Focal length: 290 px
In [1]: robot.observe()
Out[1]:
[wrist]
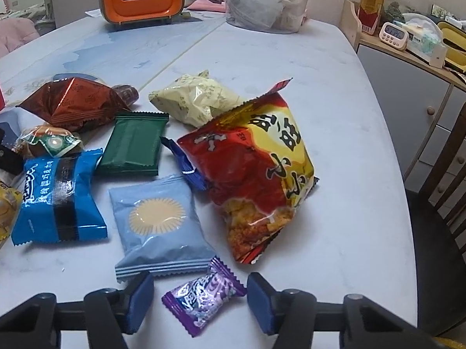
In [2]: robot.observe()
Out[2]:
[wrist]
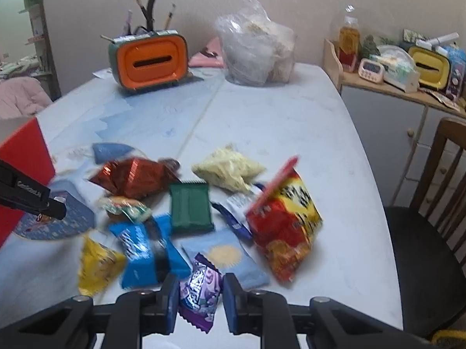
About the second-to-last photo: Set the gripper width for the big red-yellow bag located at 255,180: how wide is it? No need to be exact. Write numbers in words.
Three inches
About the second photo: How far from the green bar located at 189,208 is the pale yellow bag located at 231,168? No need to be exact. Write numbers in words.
Three inches
